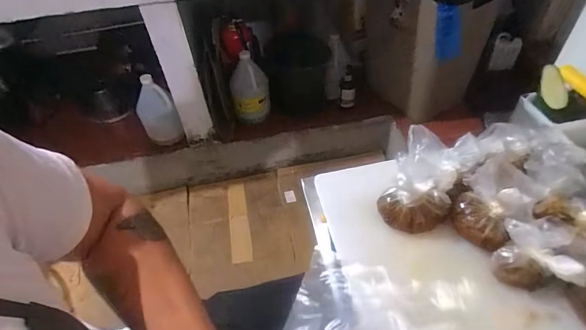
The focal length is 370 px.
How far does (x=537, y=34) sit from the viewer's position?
1.473 m

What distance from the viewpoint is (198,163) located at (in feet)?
5.110

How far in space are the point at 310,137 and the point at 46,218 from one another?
1.256 m

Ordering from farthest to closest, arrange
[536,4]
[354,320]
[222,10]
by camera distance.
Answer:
[536,4] → [222,10] → [354,320]

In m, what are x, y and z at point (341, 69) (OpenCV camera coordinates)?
(0.192, -0.382, 1.461)

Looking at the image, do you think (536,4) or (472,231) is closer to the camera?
(472,231)

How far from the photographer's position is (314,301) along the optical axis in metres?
0.436

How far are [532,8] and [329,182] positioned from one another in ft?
4.230

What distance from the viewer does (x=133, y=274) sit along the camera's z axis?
1.170 ft

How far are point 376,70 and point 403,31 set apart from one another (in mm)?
194

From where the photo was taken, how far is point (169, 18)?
1148 mm

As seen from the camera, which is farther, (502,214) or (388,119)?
(388,119)

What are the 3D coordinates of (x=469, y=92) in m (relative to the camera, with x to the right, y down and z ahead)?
(0.853, -0.349, 1.770)

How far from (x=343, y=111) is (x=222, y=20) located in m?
0.707

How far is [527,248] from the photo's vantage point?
1.342 ft

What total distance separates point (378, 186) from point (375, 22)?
0.995 m

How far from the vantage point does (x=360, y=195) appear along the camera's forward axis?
1.762ft

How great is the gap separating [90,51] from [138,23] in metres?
0.204

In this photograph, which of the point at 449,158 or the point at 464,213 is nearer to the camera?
the point at 464,213

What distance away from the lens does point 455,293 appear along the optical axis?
0.351m

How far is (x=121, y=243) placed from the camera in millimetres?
363

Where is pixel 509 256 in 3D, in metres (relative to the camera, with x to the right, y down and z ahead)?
(0.243, 0.102, 0.410)

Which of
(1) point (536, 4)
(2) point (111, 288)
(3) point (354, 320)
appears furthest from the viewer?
(1) point (536, 4)
